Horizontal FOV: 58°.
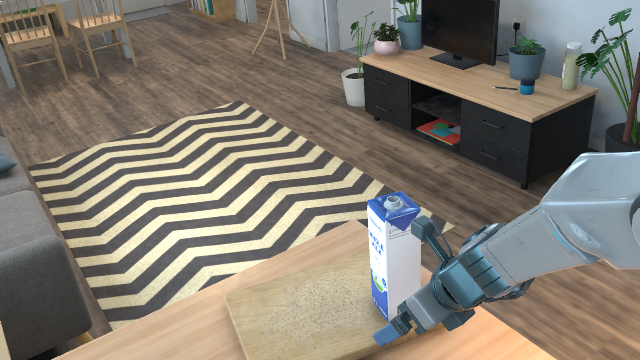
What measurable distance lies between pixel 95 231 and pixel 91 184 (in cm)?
56.1

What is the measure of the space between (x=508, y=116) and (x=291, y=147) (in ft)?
4.58

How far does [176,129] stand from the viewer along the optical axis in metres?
4.15

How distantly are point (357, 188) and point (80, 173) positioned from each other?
178.3 centimetres

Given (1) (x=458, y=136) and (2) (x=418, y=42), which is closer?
(1) (x=458, y=136)

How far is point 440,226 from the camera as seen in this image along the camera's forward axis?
2846 mm

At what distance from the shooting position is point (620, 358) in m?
2.07

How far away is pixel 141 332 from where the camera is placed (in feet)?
3.60

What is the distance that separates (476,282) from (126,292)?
2236 mm

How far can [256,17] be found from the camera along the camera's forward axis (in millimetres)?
6611

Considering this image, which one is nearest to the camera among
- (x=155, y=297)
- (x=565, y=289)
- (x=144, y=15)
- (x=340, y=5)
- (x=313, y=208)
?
(x=565, y=289)

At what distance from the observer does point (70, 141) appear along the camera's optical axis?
4.14 metres

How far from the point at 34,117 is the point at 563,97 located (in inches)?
152.61

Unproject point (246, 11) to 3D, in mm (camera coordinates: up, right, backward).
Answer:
(1907, -832, -6576)

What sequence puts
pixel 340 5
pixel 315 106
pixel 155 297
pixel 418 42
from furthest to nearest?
pixel 340 5 > pixel 315 106 > pixel 418 42 > pixel 155 297

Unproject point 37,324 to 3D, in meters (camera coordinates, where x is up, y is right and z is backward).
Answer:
(-0.502, -0.981, -2.019)

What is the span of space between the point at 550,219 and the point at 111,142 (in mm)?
3959

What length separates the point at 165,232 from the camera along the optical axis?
3.01 metres

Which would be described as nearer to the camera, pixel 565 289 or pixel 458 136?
pixel 565 289

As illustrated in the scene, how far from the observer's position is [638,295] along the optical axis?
2.33 metres

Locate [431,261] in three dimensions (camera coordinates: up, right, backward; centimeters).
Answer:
(-36.9, 50.4, -262.9)

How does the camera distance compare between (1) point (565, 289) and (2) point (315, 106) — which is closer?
(1) point (565, 289)

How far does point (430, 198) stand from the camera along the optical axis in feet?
10.12
